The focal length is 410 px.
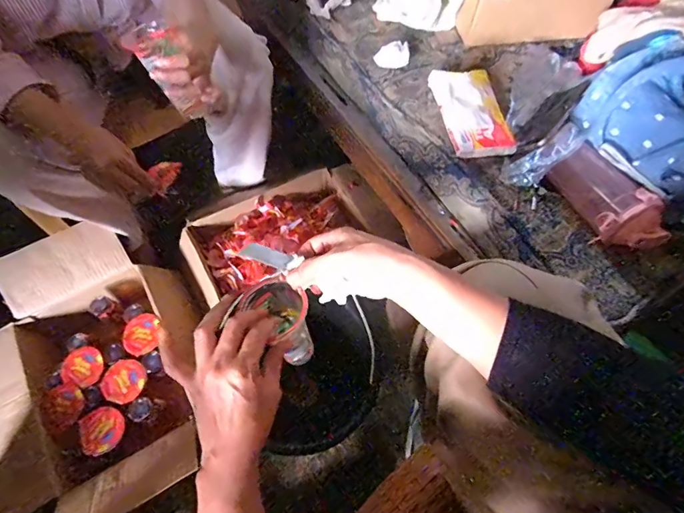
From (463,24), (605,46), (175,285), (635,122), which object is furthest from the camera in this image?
(175,285)

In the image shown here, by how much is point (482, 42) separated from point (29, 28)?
0.758 m

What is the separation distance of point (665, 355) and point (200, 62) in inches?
27.90

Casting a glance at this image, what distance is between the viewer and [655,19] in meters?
0.584

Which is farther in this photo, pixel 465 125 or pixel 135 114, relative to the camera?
pixel 135 114

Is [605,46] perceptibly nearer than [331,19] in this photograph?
Yes

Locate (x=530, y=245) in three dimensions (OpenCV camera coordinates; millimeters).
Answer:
(271, -16, 591)

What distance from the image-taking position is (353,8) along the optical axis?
0.795 m

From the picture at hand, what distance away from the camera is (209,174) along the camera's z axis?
926 mm

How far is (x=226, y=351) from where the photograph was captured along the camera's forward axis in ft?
1.200

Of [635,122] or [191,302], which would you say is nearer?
[635,122]

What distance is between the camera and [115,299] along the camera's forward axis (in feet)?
2.712

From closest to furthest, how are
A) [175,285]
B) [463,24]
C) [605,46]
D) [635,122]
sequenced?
[635,122], [605,46], [463,24], [175,285]

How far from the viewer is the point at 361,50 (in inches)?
30.16

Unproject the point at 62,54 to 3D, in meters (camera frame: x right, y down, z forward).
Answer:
(-0.462, -0.334, 0.677)

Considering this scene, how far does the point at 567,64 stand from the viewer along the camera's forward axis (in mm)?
737

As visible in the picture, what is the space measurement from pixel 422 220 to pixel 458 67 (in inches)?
11.93

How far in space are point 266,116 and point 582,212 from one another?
0.552m

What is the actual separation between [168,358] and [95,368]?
48.0 cm

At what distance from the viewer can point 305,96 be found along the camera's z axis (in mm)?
841

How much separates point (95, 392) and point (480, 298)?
0.683m

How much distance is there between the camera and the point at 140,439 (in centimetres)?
68.9

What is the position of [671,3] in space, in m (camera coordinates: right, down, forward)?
(0.484, -0.372, 0.603)
